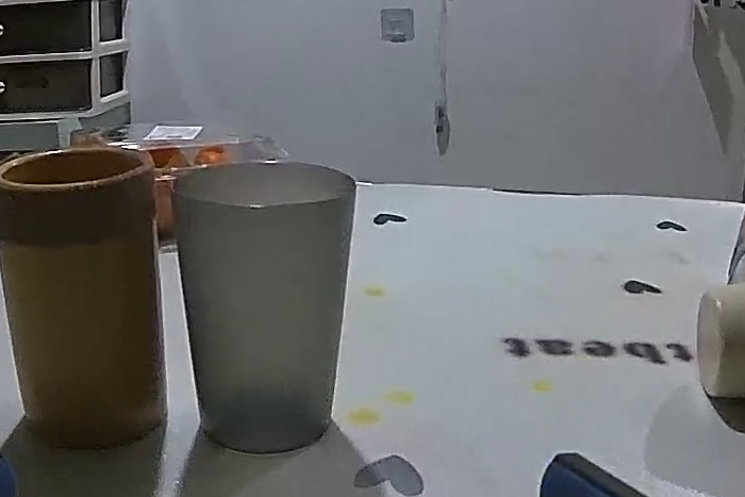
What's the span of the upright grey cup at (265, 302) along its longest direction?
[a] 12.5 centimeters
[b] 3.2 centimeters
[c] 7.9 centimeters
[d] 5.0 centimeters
[a] 12.5 centimeters
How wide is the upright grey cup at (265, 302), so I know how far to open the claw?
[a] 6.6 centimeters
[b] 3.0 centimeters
[a] 6.6 centimeters
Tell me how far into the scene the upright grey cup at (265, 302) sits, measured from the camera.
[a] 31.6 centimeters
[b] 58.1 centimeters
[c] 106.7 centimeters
[a] 31.6 centimeters
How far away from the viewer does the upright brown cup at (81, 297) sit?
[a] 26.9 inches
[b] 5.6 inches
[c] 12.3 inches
[c] 12.3 inches
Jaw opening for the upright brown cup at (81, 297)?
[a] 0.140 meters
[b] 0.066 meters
[b] 0.066 meters
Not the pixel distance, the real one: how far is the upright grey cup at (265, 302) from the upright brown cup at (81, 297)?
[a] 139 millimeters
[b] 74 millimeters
[b] 74 millimeters
